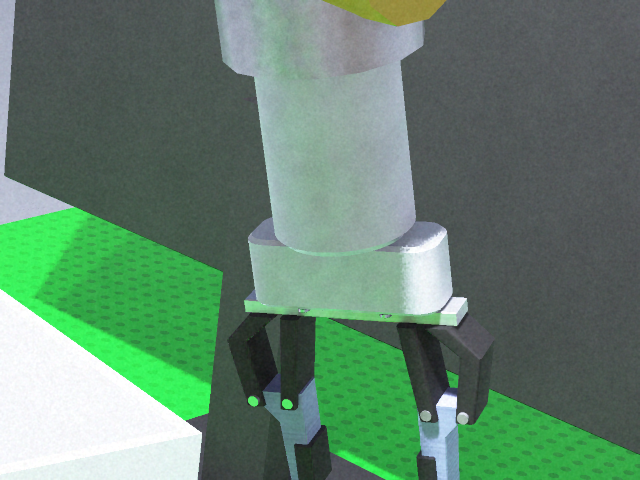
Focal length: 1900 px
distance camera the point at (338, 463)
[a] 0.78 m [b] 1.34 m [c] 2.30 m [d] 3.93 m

[b]

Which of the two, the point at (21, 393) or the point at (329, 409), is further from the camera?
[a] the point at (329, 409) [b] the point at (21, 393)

[a]

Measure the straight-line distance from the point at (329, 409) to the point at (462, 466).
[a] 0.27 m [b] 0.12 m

[b]

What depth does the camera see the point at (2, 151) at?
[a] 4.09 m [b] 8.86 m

[a]

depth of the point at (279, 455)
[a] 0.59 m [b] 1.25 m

[b]

